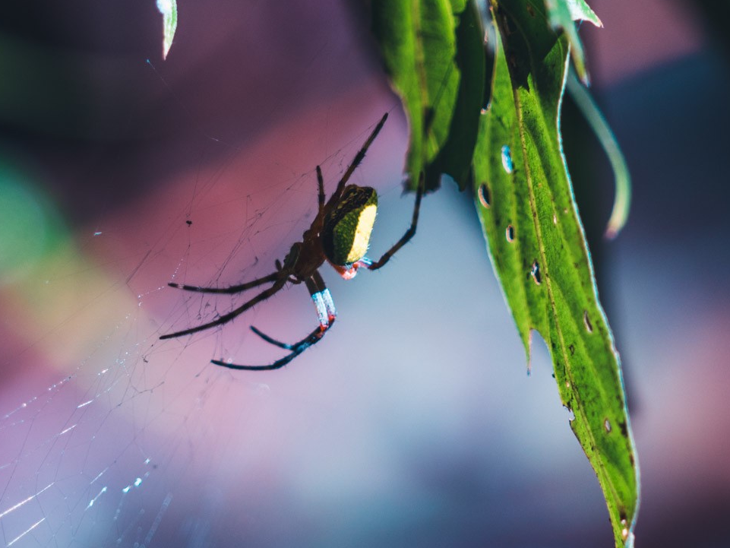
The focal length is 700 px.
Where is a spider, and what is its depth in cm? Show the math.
Location: (310, 254)
Endpoints: (214, 363), (423, 175)
Span in the image = sqrt((423 - 214)^2 + (363 - 175)^2) = 281 px
Actual span ≈ 4.2 cm
Distance from the camera = focal length * actual span / span in the image = 700 * 4.2 / 281 = 10.5 cm
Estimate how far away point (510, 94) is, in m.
0.054
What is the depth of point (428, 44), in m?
0.045
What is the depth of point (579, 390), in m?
0.052
